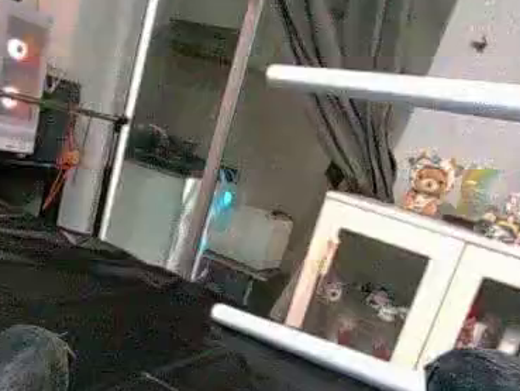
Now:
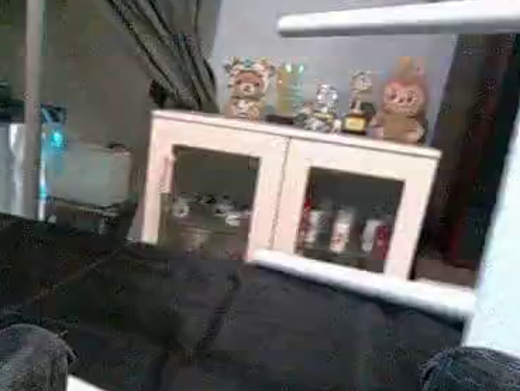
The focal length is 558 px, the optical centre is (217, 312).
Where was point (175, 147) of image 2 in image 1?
[341, 230]
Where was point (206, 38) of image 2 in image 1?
[395, 129]
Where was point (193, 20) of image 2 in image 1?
[386, 110]
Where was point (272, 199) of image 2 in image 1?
[434, 302]
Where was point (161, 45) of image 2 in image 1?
[347, 130]
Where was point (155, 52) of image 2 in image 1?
[340, 135]
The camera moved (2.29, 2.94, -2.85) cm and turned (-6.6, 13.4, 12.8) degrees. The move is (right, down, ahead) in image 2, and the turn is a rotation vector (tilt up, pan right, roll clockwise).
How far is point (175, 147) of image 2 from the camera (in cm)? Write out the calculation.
In image 1: (341, 230)
Lens distortion: small
With the camera's turn undone = (341, 230) rotated by (6.6, -13.4, -12.8) degrees = (182, 154)
Disparity in x = 182 - 175 = 7 px, too small to triangulate
Depth: about 139.7 cm
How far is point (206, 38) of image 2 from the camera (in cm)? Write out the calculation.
In image 1: (395, 129)
Lens distortion: small
With the camera's turn undone = (395, 129) rotated by (6.6, -13.4, -12.8) degrees = (213, 42)
Disparity in x = 213 - 206 = 7 px, too small to triangulate
Depth: about 156.5 cm
